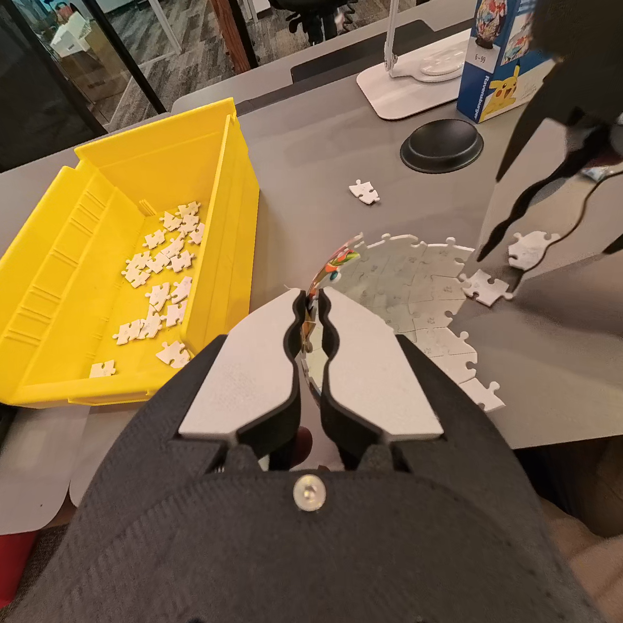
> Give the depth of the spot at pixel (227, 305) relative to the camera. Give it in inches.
8.5 inches.
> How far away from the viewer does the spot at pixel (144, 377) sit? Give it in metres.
0.199 metres.
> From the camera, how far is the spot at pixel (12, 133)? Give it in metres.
0.811 metres.
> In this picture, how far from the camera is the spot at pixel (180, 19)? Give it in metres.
3.565 metres.
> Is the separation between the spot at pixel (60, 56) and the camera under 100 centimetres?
Nope.
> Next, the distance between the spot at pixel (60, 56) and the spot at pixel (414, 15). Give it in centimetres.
397.3 centimetres.
